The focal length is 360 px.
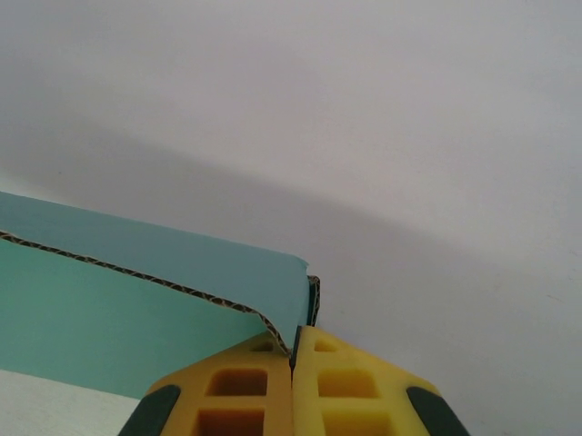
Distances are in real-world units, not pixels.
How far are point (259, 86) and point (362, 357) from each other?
0.789 feet

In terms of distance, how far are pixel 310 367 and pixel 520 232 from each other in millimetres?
204

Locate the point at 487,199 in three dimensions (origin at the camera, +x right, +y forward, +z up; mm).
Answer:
(126, 229, 12)

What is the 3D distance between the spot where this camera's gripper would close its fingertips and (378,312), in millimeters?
121

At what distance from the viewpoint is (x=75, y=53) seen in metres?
0.295

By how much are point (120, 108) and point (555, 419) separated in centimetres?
33.6

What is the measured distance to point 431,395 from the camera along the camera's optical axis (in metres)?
0.062

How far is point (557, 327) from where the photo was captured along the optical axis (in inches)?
7.73

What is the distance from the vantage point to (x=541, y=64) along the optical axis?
27.4cm

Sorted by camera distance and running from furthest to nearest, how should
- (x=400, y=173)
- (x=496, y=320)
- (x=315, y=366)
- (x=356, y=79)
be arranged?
(x=356, y=79) > (x=400, y=173) > (x=496, y=320) > (x=315, y=366)

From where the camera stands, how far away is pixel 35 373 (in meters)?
0.191

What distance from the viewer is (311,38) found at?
0.960 feet

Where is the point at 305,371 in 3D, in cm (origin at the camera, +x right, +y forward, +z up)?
(0.2, 7.0, -3.1)

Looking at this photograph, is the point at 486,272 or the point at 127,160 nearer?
the point at 486,272

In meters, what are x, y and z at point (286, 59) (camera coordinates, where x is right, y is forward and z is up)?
(-0.005, 0.284, 0.127)

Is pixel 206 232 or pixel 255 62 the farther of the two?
pixel 255 62

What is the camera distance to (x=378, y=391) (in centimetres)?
6.4

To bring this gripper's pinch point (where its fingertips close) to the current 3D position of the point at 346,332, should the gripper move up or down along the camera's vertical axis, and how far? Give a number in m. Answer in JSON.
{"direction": "down", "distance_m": 0.029}

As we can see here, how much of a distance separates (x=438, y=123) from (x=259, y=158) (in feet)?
0.429

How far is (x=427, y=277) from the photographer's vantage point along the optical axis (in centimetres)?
21.0

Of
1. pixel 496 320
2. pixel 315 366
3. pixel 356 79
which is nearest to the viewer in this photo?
pixel 315 366

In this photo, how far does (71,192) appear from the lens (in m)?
0.240

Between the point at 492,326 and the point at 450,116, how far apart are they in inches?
5.79

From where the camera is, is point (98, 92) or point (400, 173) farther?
point (98, 92)

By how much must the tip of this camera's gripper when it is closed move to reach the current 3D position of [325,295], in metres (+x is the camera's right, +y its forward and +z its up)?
(0.018, 0.114, -0.010)

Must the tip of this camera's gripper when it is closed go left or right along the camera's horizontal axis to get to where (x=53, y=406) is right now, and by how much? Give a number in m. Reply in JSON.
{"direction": "left", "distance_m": 0.129}

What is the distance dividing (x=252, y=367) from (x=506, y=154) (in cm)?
24.2
